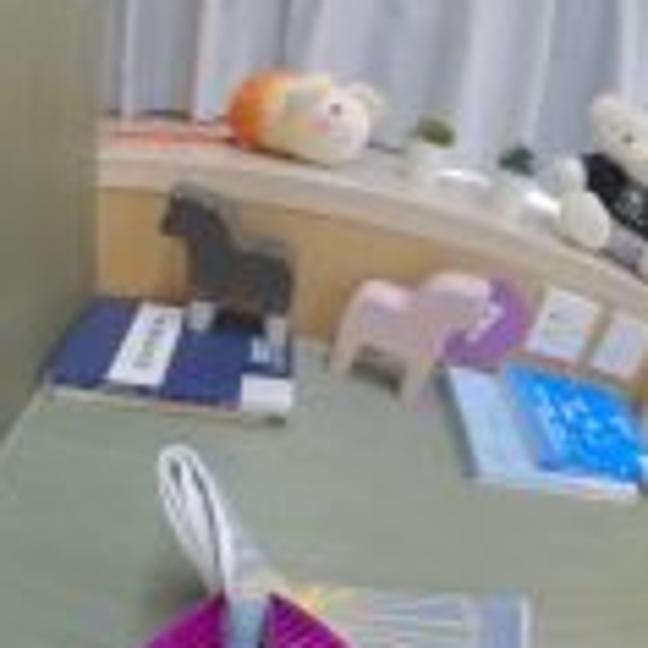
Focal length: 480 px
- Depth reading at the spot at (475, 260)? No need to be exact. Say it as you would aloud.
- Five hundred twenty-eight millimetres.
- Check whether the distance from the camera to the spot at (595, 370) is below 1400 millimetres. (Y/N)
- Y.
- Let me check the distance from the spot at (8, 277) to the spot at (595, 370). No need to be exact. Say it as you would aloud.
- Six hundred ninety-one millimetres.
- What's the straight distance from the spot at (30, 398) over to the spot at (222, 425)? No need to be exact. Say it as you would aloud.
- One hundred eighty-nine millimetres.
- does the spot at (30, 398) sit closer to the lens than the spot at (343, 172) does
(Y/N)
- Y.
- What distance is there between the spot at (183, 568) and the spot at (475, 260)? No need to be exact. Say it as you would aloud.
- Four hundred thirty-two millimetres.
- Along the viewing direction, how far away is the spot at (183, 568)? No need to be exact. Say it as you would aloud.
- Two hundred ninety-five millimetres.
